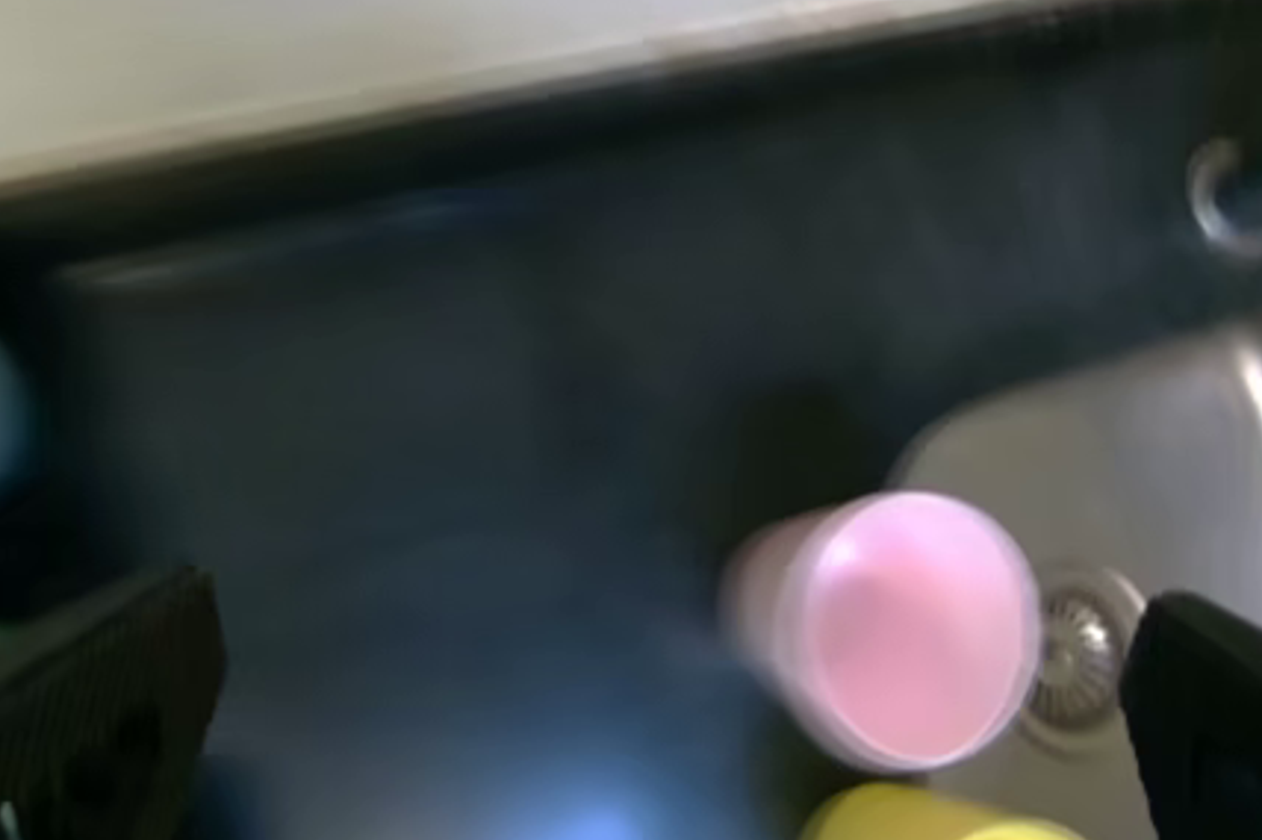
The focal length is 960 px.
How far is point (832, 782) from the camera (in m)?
0.35
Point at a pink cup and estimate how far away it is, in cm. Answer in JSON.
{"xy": [883, 590], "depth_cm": 29.2}
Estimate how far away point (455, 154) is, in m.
0.32
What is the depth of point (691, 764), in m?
0.34
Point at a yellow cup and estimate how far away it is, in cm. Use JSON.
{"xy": [889, 829], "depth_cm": 30.4}
